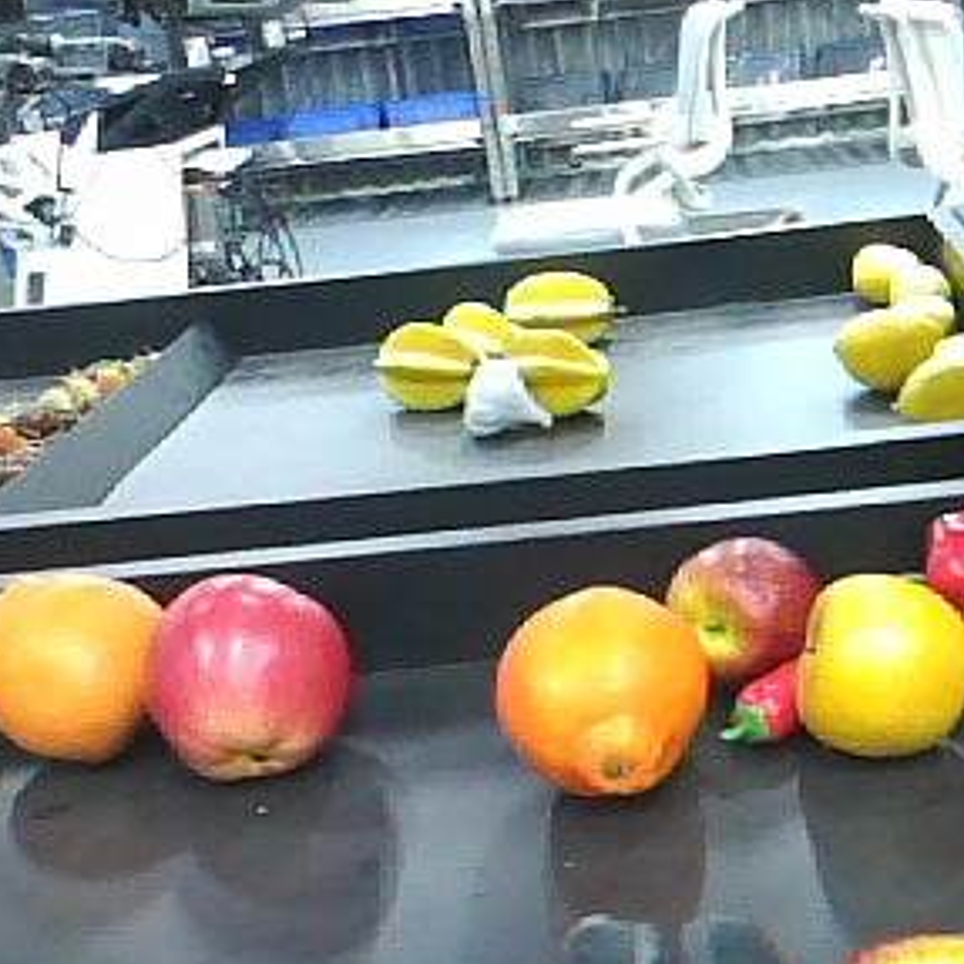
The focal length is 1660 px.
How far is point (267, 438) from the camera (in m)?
1.38
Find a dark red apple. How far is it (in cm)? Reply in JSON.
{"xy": [250, 656], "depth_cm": 76.4}
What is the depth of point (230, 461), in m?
1.33
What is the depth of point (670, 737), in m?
0.72
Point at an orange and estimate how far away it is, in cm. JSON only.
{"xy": [599, 683], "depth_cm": 70.7}
